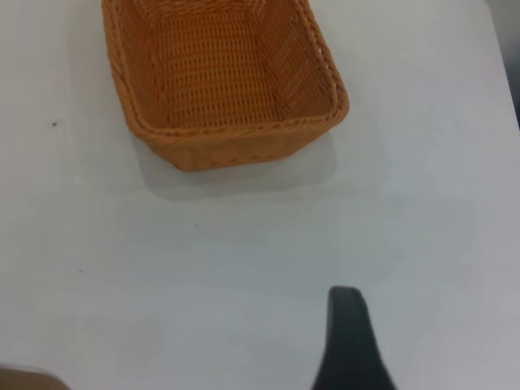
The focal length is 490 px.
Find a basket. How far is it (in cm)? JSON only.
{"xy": [226, 83], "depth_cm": 55.5}
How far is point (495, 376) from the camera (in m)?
0.426
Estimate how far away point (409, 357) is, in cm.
42.8
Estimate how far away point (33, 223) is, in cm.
46.1
